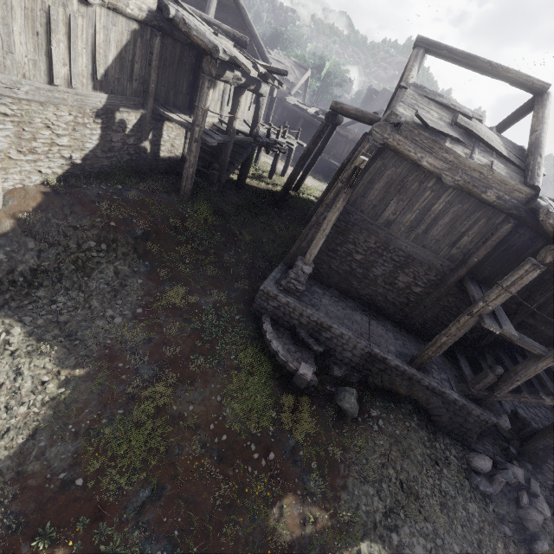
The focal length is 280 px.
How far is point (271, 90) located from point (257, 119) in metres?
7.28

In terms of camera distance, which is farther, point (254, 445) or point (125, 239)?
point (125, 239)

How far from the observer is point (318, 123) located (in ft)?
86.3

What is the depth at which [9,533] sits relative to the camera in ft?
14.8

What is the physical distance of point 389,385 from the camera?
902cm

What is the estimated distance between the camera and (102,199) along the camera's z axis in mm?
8945

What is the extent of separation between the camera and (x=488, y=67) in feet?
33.6

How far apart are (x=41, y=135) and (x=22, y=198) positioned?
178cm

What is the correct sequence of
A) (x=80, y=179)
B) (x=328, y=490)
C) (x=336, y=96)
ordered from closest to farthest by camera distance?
(x=328, y=490) → (x=80, y=179) → (x=336, y=96)

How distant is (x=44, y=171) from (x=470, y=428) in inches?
593

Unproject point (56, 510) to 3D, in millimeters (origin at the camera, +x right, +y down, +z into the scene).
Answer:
(-3905, 4135, 4910)

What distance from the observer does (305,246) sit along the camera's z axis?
10336 mm

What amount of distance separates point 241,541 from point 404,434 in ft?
18.0

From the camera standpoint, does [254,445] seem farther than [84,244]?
No

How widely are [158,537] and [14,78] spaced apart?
10.3 meters

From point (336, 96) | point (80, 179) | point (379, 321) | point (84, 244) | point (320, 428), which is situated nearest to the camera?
point (320, 428)

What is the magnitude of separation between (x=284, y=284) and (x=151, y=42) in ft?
29.3

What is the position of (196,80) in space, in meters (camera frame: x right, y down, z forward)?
(-3.31, -8.05, 11.32)

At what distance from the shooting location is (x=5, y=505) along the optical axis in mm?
4715

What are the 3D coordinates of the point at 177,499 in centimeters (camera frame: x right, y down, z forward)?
(-204, 452, 564)

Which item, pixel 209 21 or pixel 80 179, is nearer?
pixel 80 179

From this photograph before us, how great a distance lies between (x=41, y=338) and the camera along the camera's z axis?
668 cm

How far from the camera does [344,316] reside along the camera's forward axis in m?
9.86
